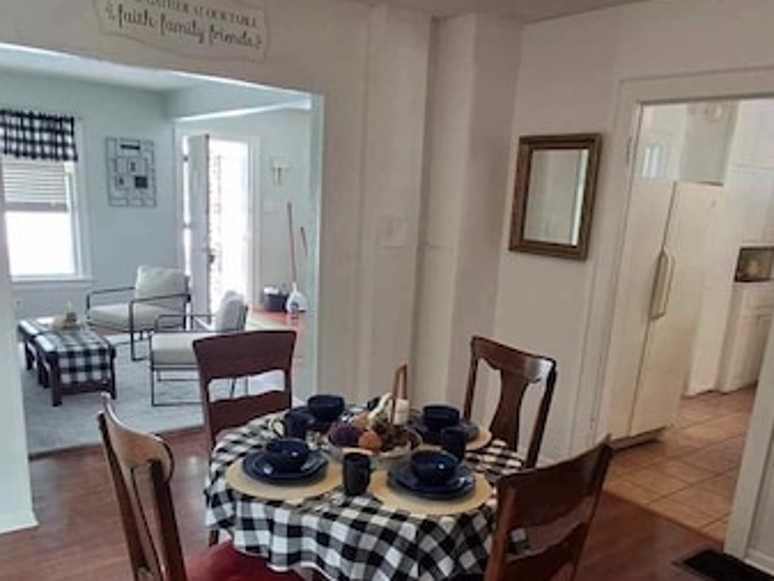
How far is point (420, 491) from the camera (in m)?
1.733
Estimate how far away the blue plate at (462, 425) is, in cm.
214.3
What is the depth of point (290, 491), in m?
1.731
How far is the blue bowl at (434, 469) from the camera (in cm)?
181.9
